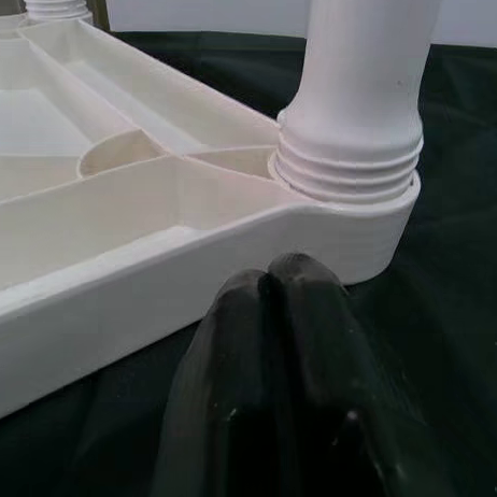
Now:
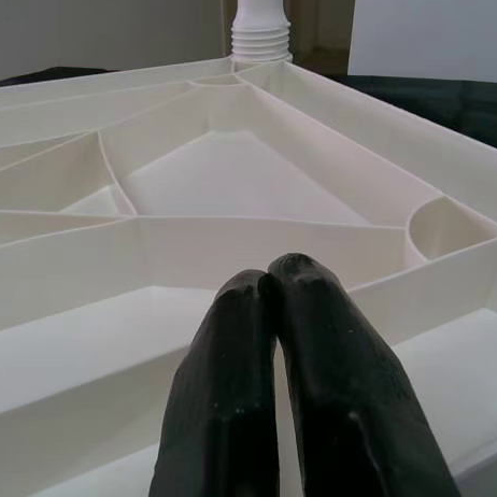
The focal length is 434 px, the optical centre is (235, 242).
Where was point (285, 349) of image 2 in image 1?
on the gripper
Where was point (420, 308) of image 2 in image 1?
[45, 226]
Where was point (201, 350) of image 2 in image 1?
on the gripper
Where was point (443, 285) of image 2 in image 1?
[67, 205]
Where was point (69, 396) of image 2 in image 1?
out of view
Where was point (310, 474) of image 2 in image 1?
on the gripper
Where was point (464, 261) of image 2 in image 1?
[85, 182]
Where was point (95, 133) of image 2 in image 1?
out of view
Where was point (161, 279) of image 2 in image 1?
out of view
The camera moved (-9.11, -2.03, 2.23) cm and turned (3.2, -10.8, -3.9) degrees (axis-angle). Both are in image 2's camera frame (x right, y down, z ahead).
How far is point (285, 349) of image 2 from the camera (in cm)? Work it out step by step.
Same point in image 1: it moves with the camera, so can't triangulate
Estimated depth ≈ 7.3 cm
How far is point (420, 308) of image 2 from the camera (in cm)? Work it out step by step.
Same point in image 1: (45, 226)
Lens distortion: small
Without the rotation = (45, 226) rotated by (-3.2, 10.8, 3.9) degrees = (137, 241)
Shift in x = 137 − 420 = -283 px
Pixels from centre = 137 − 235 = -98 px
Depth = (focal length × move right − pixels from centre × move ahead) ÷ shift = (434 × (-9.11) − (-98) × 2.23) ÷ (-283) = (-3953.74 − (-218.54)) ÷ (-283) = -3735.2 ÷ (-283) = 13.2 cm
